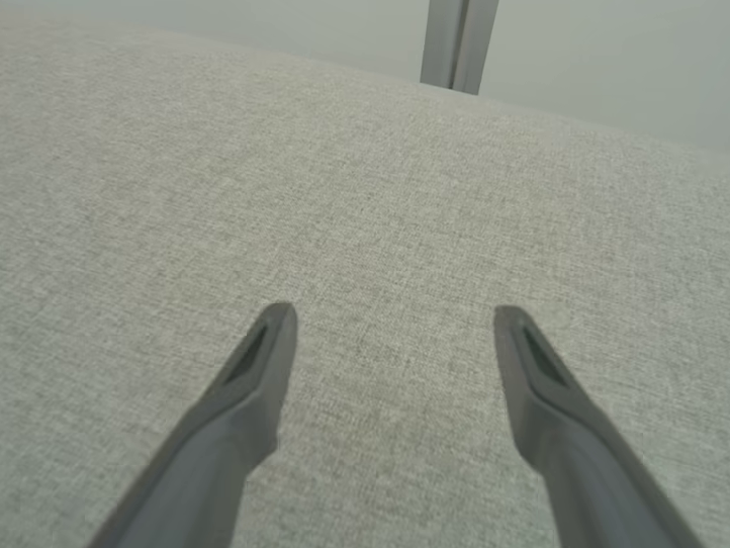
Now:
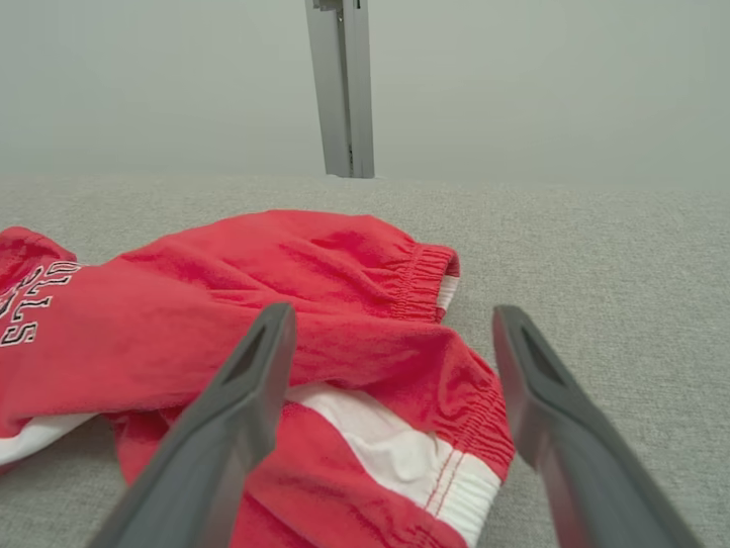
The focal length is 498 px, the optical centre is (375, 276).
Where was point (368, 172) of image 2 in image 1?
[470, 98]
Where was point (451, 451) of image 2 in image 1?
out of view
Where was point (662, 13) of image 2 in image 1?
out of view
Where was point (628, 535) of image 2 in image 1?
on the gripper
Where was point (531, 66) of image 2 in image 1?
out of view
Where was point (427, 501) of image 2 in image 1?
out of view
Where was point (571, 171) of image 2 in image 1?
[723, 148]
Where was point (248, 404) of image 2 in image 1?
on the gripper
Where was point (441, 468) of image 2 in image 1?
out of view
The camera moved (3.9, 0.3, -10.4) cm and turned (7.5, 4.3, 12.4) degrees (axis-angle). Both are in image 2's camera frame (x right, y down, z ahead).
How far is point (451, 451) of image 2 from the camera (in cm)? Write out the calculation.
In image 1: out of view, so can't triangulate
Depth by eye ~ 15.2 cm
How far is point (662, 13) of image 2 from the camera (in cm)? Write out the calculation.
In image 1: out of view, so can't triangulate
Depth by eye ~ 58.1 cm
